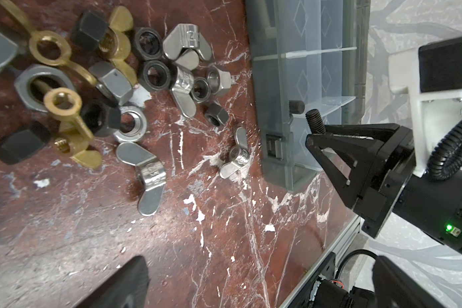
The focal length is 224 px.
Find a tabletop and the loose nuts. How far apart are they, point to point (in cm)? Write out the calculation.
Tabletop: at (48, 236), depth ≈ 13.9 cm
Loose nuts: at (109, 81), depth ≈ 13.5 cm
Gap in the image plane ≈ 9.9 cm
Depth gap = 13.9 − 13.5 = 0.4 cm
Total distance = √(gap in the image plane² + depth gap²) = √(9.9² + 0.4²) = 9.9 cm
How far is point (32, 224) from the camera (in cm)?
13.3
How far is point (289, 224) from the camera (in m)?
0.37
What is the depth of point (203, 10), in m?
0.20
